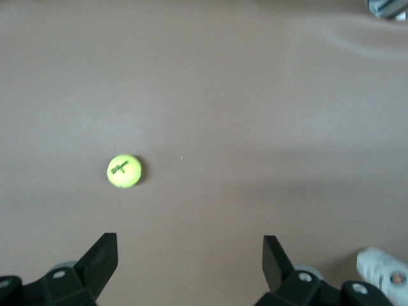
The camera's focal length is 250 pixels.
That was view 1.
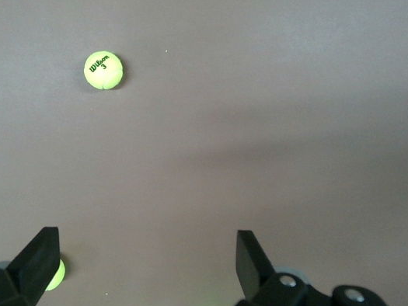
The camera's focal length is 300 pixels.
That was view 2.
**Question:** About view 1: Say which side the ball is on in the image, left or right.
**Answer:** left

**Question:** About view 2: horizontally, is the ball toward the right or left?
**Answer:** left

